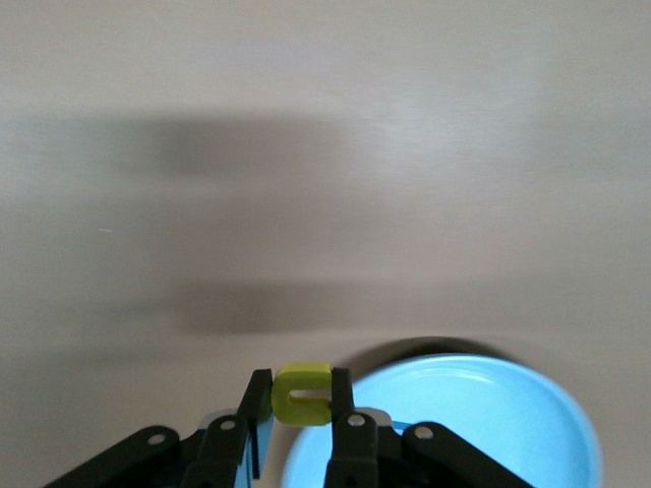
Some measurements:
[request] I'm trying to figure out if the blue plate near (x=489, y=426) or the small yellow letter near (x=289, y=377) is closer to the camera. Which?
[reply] the small yellow letter
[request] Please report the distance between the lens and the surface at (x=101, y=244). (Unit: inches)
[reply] 8.7 inches
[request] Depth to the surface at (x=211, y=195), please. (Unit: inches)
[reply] 8.5 inches
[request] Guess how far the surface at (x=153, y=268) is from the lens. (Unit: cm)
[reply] 22.5 centimeters
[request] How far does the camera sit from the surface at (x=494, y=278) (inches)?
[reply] 9.2 inches
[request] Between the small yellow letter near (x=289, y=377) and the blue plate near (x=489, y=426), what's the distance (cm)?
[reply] 17.5 centimeters
